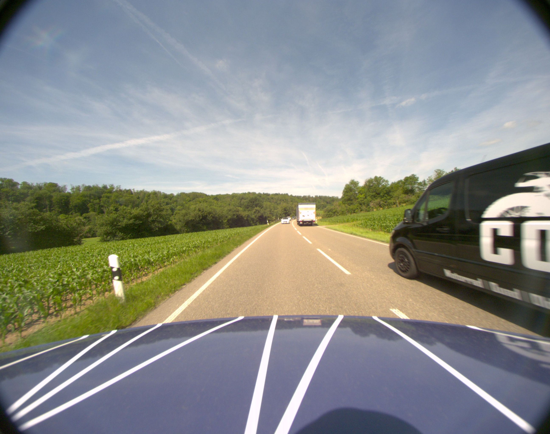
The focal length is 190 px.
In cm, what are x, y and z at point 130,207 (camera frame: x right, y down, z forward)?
(-3645, -294, 4828)

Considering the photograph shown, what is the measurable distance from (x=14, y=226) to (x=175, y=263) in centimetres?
4134

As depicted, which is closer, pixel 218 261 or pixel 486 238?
pixel 486 238

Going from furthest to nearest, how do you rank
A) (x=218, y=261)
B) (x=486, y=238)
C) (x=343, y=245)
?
(x=343, y=245)
(x=218, y=261)
(x=486, y=238)

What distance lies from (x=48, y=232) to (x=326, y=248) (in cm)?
5049

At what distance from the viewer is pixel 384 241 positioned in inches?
439

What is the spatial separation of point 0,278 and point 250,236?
13606 mm

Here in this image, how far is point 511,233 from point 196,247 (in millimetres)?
14194

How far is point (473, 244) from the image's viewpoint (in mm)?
2808

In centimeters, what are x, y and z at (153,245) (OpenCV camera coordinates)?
(-1222, 267, 1933)

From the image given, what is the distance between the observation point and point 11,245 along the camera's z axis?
101ft

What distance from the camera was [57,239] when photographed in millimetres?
35578

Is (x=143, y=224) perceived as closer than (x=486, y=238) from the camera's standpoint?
No

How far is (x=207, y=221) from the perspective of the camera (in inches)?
2691

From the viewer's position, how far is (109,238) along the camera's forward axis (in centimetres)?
4327

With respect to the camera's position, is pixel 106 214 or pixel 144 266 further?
pixel 106 214

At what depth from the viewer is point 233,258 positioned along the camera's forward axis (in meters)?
8.04

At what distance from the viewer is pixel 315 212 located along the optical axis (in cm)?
2809

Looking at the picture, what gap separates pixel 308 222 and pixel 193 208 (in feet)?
166

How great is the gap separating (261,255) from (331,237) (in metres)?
7.75

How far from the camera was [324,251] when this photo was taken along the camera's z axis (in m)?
9.17

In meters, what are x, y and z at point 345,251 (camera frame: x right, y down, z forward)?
(3.20, 1.50, 8.97)

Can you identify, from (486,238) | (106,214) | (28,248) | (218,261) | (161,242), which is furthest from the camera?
(106,214)
